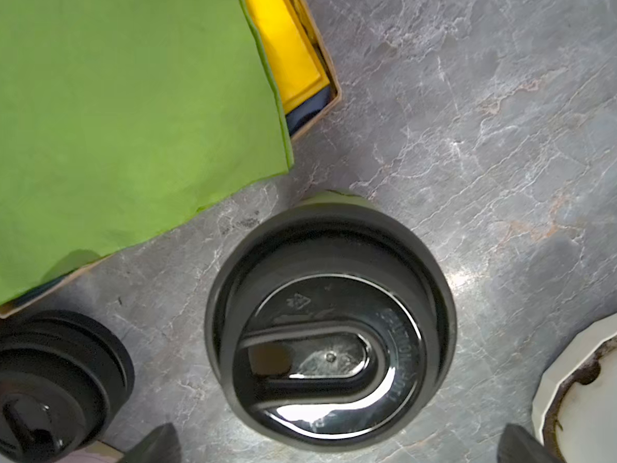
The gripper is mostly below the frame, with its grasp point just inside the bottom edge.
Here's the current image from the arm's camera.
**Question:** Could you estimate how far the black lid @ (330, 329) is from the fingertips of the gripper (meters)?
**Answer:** 0.029 m

